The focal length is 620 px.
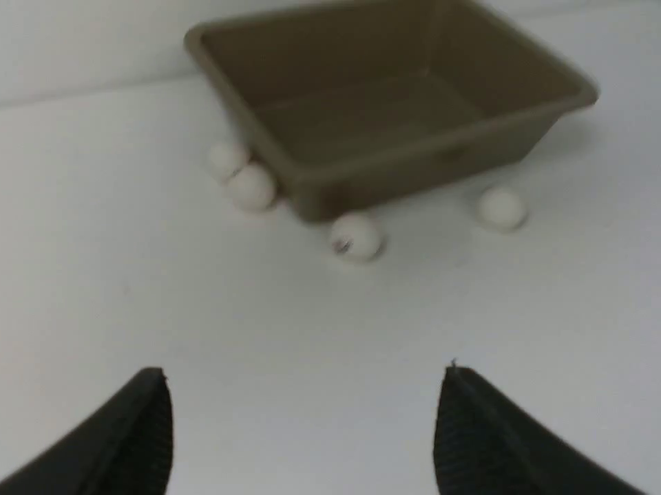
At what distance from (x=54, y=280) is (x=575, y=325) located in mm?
372

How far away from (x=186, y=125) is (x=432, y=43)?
0.909 ft

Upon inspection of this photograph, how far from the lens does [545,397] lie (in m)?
0.413

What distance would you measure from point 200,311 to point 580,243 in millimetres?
298

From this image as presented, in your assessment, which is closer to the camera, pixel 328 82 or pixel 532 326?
pixel 532 326

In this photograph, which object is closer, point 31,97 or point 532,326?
point 532,326

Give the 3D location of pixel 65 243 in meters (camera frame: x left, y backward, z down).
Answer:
(0.200, -0.459, -0.003)

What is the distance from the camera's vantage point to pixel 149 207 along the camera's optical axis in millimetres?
488

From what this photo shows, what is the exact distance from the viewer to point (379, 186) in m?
0.482

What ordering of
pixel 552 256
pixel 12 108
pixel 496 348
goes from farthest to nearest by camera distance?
pixel 12 108, pixel 552 256, pixel 496 348

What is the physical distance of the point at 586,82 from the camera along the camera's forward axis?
516 mm

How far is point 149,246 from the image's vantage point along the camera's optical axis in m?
0.463

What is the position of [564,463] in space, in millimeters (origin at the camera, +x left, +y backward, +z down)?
(-30, -83, 28)

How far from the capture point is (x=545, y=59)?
0.541 m

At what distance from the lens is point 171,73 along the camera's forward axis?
608 mm

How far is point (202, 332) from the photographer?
0.420 metres

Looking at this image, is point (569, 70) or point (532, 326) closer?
point (532, 326)

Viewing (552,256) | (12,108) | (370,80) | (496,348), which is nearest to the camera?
(496,348)

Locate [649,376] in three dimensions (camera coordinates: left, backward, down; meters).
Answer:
(-0.213, -0.431, 0.087)

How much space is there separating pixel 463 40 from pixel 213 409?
1.457 ft

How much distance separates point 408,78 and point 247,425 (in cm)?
38.8

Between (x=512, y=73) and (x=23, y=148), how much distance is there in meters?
0.436

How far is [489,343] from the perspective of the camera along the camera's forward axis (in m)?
0.435
